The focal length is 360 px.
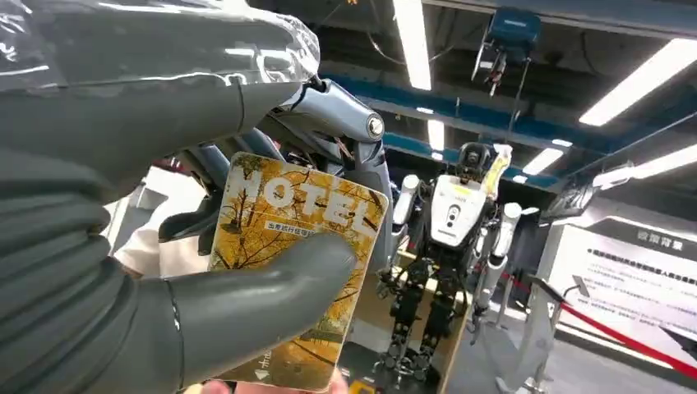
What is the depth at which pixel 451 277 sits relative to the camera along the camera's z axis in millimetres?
2007

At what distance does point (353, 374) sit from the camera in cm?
237.5

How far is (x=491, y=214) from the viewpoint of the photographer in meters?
1.98

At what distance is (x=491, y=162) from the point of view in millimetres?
2056
